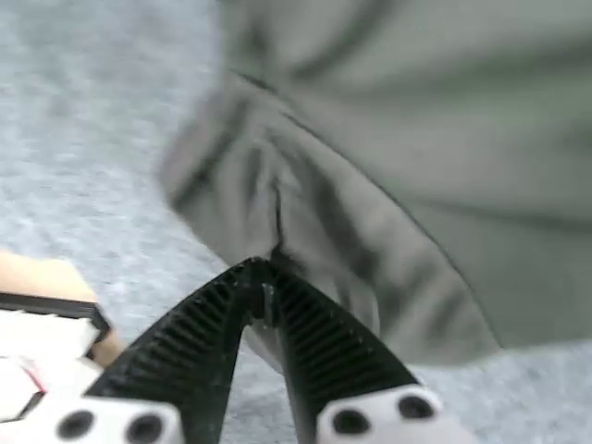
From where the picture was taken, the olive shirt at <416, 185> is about 15.1 cm away.
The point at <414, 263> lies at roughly 16.8 cm from the camera.
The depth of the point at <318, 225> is 16.1 cm.
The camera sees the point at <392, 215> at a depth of 15.8 cm.
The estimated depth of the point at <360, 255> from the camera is 16.7 cm.
